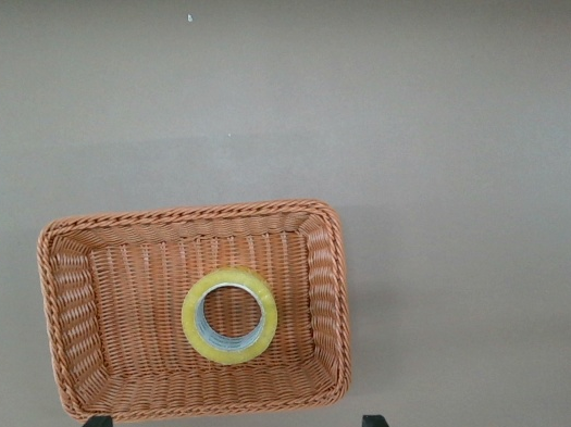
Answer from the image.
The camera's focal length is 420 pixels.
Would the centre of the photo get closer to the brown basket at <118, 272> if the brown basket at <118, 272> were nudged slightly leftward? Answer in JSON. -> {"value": "no"}
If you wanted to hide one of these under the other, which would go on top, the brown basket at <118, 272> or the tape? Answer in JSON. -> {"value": "the brown basket"}
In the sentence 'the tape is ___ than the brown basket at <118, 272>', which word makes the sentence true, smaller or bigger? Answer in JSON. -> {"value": "smaller"}
